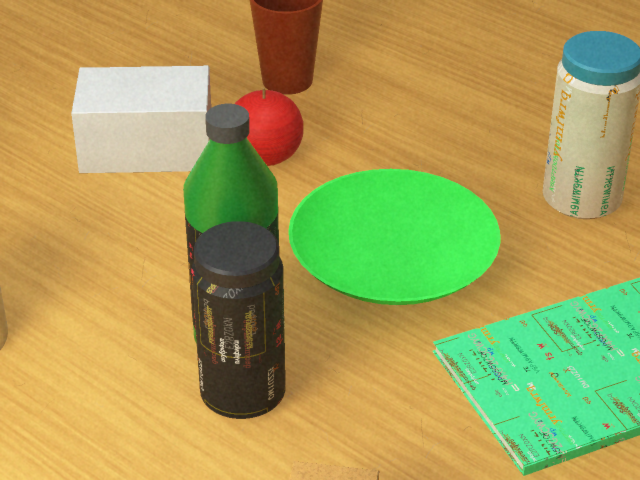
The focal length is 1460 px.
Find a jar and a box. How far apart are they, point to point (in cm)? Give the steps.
Jar: pixel (592, 124), depth ≈ 116.5 cm
Box: pixel (140, 118), depth ≈ 124.7 cm
Offset in the image plane ≈ 37.2 cm
Depth offset = 124.7 - 116.5 = 8.2 cm
Total distance = sqrt(offset in the image plane^2 + depth offset^2) = sqrt(37.2^2 + 8.2^2) = 38.1 cm
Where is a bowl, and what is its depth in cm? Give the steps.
Position in the image: (394, 236)
Opposite edges: (289, 237), (499, 237)
Apparent size = 499 - 289 = 210 px
Actual size ≈ 16.8 cm
Depth = focal length * actual size / apparent size = 1460 * 16.8 / 210 = 116.8 cm
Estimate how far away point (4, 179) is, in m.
1.275
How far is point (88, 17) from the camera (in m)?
1.491
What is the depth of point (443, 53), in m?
1.438
